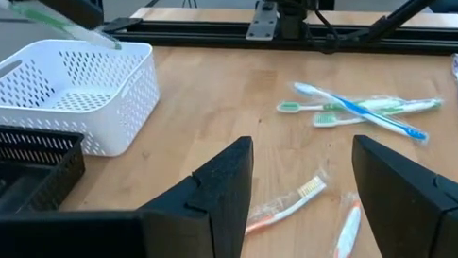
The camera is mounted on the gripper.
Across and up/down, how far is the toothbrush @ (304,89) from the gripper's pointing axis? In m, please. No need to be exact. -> Shift 0.04m right and 0.10m down.
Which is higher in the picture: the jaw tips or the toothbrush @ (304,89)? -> In the picture, the toothbrush @ (304,89) appears higher than the jaw tips.
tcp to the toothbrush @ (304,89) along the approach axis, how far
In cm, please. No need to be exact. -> About 34cm.
